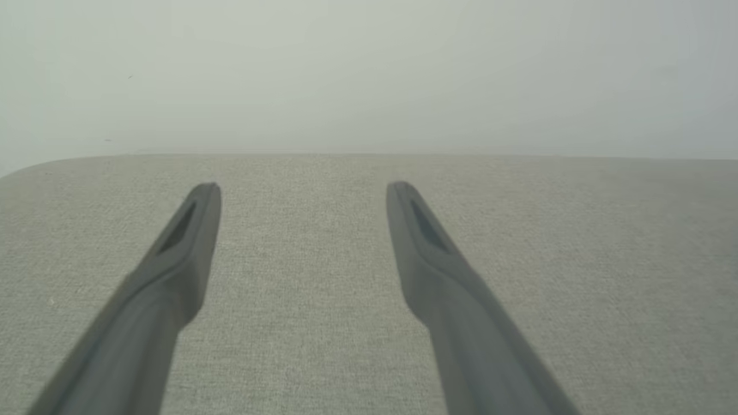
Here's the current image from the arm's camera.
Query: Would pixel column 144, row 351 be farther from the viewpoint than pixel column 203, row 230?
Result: No.
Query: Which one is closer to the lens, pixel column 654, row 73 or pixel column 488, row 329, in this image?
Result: pixel column 488, row 329
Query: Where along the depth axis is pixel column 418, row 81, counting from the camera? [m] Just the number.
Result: 0.682
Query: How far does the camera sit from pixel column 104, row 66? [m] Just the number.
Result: 0.629
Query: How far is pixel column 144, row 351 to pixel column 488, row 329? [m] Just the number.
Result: 0.054
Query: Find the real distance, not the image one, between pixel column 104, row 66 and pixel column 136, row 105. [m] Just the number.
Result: 0.080
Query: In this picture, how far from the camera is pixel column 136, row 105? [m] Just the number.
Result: 0.672
